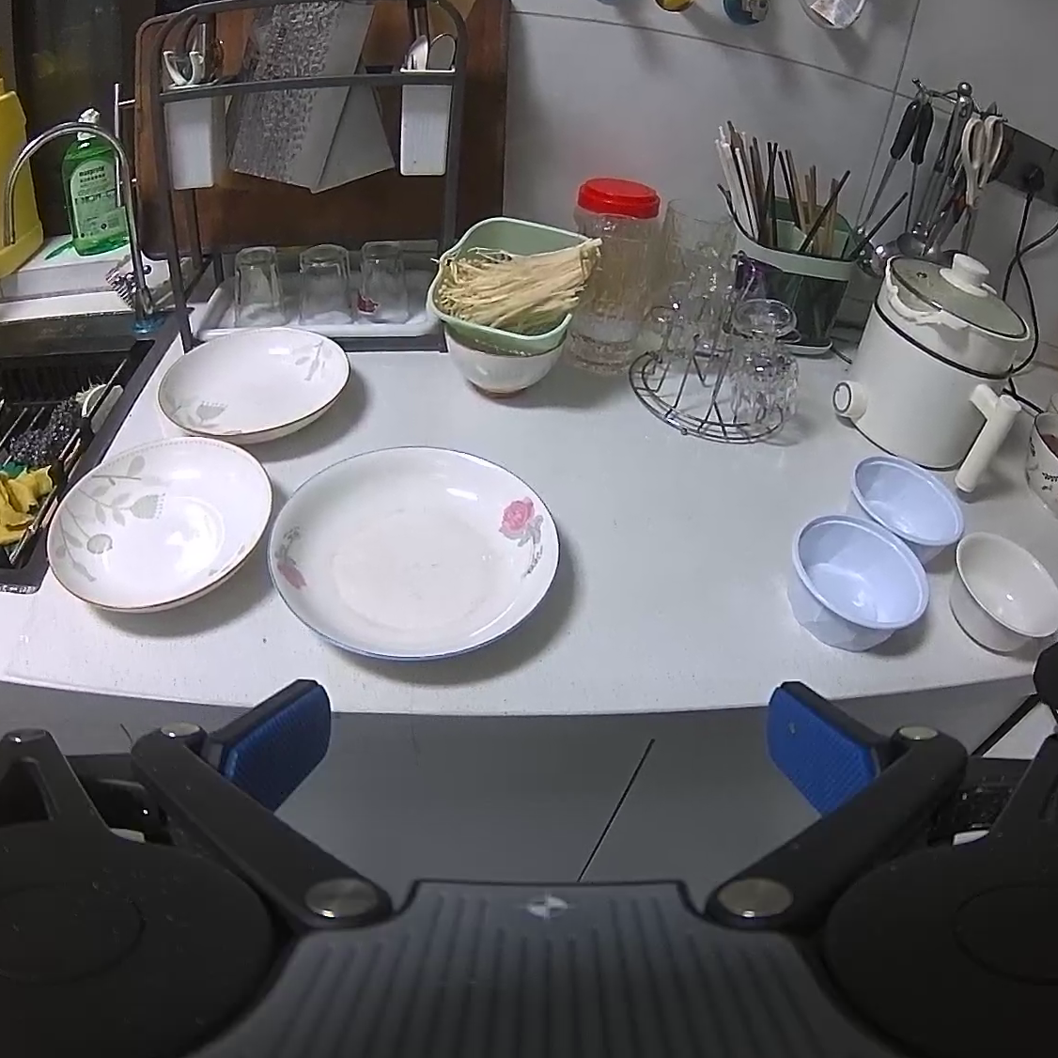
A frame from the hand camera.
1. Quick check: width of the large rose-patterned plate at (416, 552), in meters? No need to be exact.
My estimate is 0.20 m.
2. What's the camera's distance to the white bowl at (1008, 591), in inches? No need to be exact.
It's about 22 in away.
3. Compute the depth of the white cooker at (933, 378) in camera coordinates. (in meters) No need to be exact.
Somewhere near 0.62 m.
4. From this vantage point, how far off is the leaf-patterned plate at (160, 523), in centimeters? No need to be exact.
Its depth is about 50 cm.
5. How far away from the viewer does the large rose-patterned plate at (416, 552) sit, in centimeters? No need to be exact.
Maybe 51 cm.
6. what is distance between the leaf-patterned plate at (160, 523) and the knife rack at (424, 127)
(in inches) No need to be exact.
About 16 in, straight-line.
